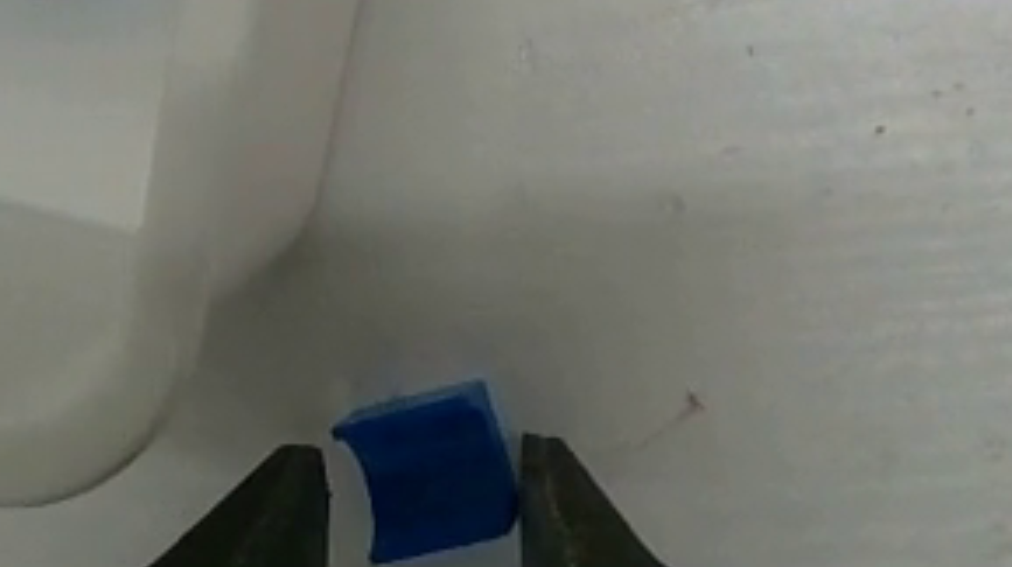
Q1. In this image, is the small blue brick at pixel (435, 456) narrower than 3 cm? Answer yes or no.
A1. yes

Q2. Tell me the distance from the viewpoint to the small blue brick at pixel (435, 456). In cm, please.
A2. 15.0

